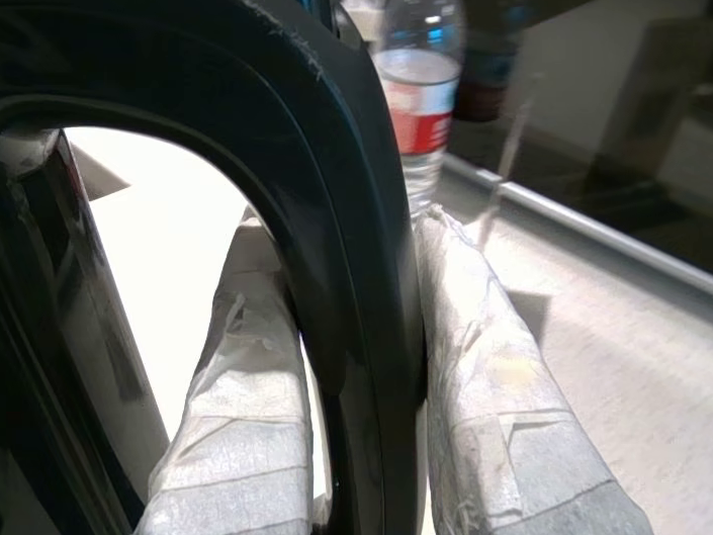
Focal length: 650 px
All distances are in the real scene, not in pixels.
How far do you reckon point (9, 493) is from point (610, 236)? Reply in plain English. As the crow flies, point (9, 493) to point (610, 236) is 18 inches.
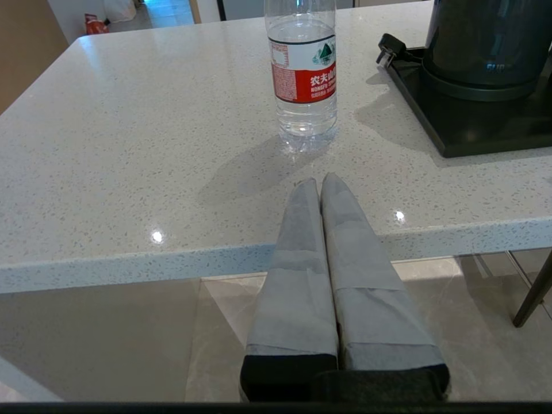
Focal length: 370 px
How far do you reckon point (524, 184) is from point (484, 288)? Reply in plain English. As the crow flies, point (524, 184) to point (484, 288) is 41 inches.
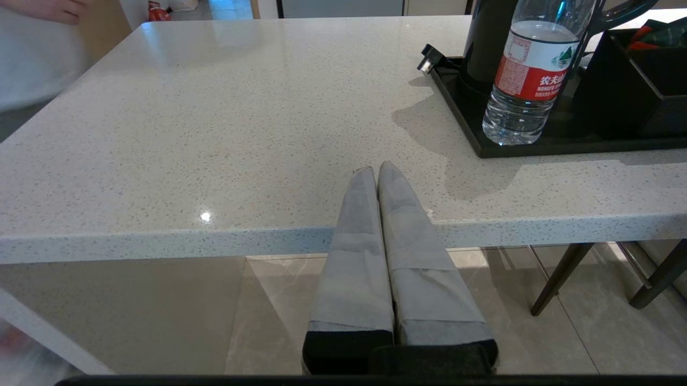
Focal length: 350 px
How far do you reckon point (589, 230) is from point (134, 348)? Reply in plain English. As the crow flies, point (589, 230) to point (134, 348) is 28 inches.
